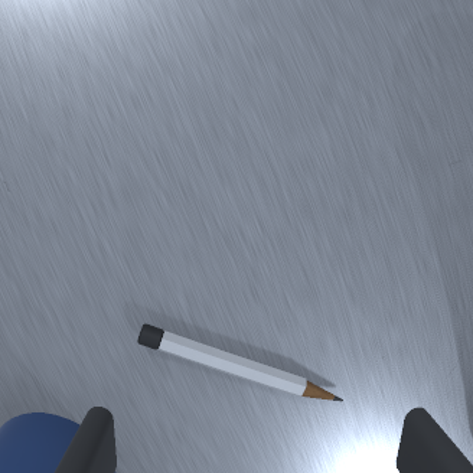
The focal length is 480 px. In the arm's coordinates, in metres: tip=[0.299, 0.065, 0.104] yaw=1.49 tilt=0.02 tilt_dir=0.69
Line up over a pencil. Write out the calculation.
Pencil: pixel (230, 364)
Going straight down, the gripper lands at: (239, 325)
Error right in the picture ~ -0.005 m
Error up in the picture ~ -0.016 m
Picture right, in the arm's axes = (cos(yaw), sin(yaw)) = (cos(1.49), sin(1.49)) = (0.081, 0.997)
Picture up, in the arm's axes = (-sin(yaw), cos(yaw)) = (-0.997, 0.081)
Move = error right * picture right + error up * picture up = -0.005 * (0.081, 0.997) + (-0.016) * (-0.997, 0.081) = (0.016, -0.006) m
Target = tip + move = (0.299, 0.065) + (0.016, -0.006) = (0.315, 0.059) m
Length of the move = sqrt(0.016**2 + (-0.006)**2) = 0.017 m
Lined up before moving (within 0.02 m)? 0.017 < 0.02, so yes
